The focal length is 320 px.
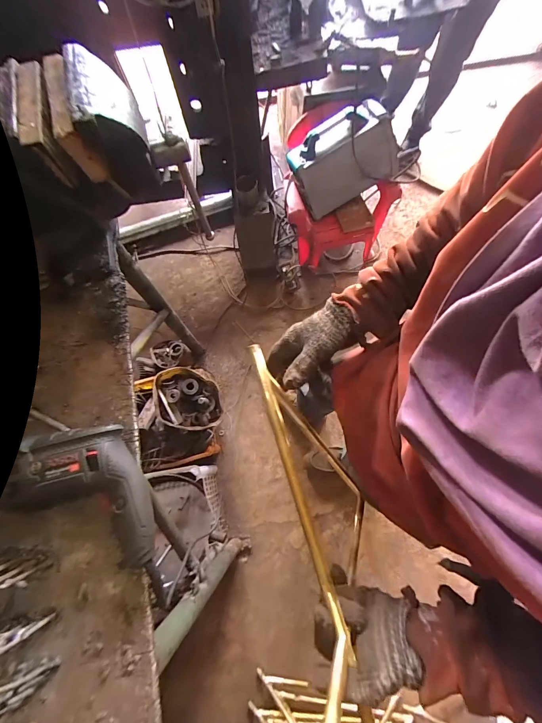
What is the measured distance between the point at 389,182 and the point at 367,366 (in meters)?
1.094

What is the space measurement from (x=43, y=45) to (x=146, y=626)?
141.2 centimetres

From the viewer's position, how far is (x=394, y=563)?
112.1cm

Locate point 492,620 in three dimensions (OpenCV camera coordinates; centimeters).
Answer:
(23.7, 27.7, 33.8)

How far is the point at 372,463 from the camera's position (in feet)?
1.373

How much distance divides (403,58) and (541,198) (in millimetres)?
1367

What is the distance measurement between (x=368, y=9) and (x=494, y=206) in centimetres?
91.5

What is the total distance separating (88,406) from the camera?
18.19 inches

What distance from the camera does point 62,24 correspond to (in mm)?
831

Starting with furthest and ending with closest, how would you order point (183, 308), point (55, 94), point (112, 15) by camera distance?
point (183, 308) → point (112, 15) → point (55, 94)

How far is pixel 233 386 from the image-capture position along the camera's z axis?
4.354 ft

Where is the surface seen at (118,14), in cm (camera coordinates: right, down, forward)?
(-36.9, -83.9, 76.2)

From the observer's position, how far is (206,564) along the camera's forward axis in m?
0.875

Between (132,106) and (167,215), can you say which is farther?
(167,215)

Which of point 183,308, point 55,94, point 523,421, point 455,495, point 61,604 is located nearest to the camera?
point 523,421

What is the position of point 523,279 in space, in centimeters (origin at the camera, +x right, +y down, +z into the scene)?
(13.8, -4.5, 17.2)

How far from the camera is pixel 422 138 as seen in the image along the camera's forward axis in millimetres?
1543

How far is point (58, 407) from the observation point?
0.461m

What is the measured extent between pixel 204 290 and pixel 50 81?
106.1 centimetres

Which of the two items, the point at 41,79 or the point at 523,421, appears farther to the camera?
the point at 41,79

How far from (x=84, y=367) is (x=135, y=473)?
191 millimetres

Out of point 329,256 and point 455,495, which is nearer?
point 455,495

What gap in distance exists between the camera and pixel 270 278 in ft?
4.600
